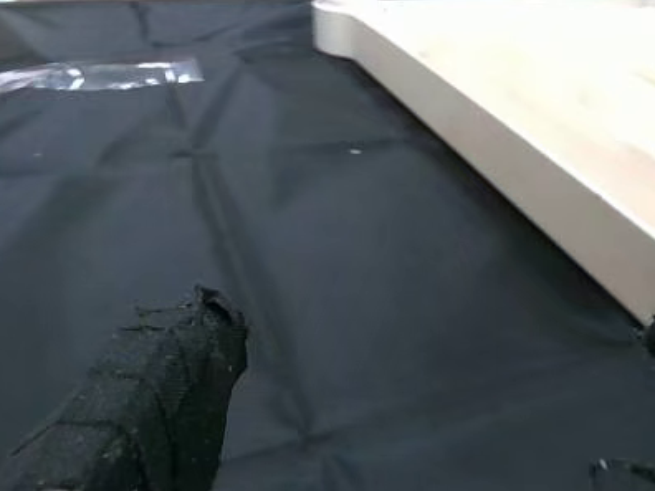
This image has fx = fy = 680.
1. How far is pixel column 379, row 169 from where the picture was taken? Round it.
36cm
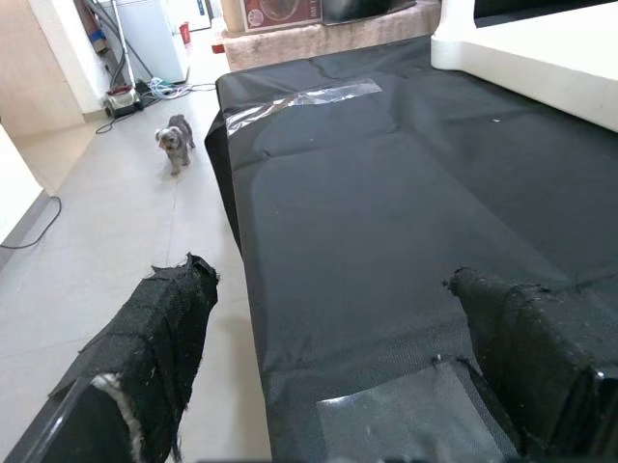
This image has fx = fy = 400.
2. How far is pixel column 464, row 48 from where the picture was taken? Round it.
46cm
